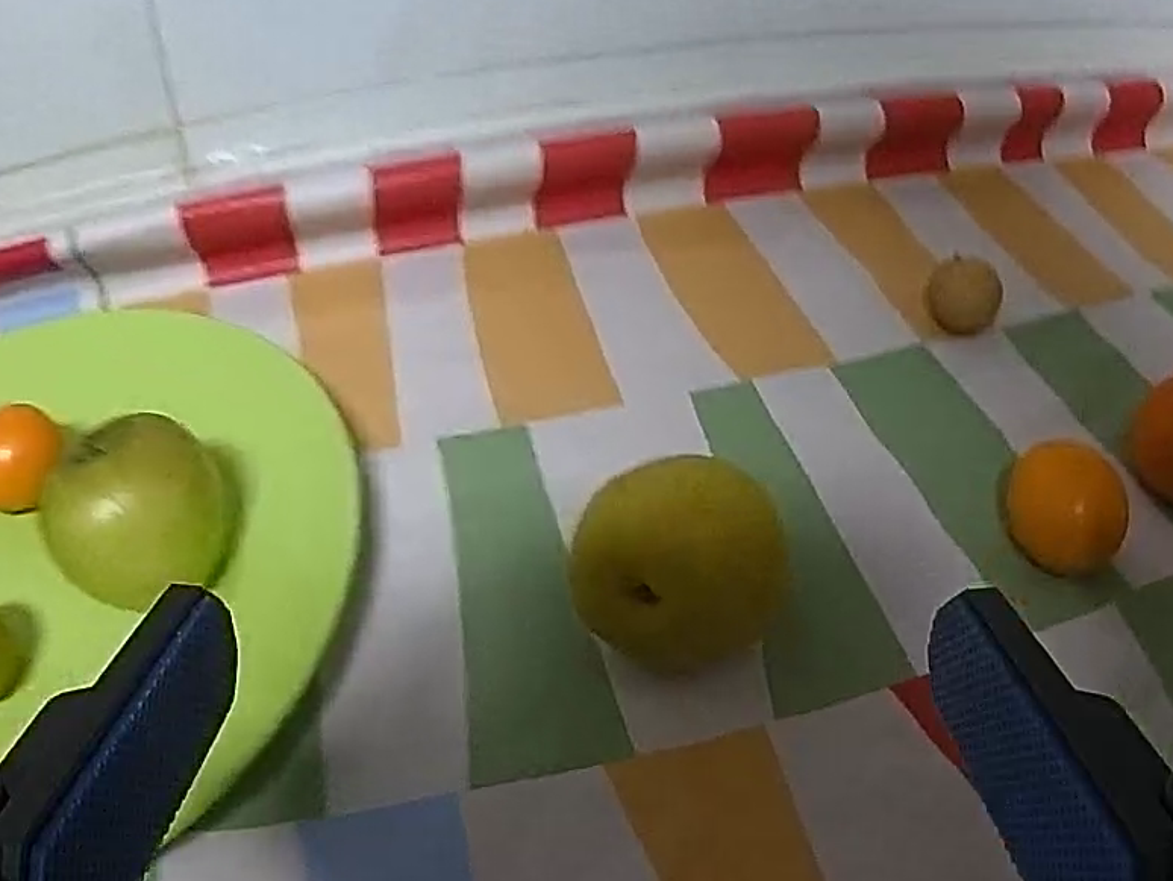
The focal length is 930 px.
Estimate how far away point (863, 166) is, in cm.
39.7
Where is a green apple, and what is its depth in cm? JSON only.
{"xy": [135, 510], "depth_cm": 20.2}
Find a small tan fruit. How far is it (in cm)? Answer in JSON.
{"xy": [961, 293], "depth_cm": 30.2}
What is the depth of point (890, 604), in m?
0.224
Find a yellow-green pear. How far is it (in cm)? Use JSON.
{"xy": [678, 558], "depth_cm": 18.9}
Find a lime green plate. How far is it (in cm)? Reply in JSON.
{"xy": [276, 419], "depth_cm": 26.4}
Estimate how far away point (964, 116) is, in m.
0.383
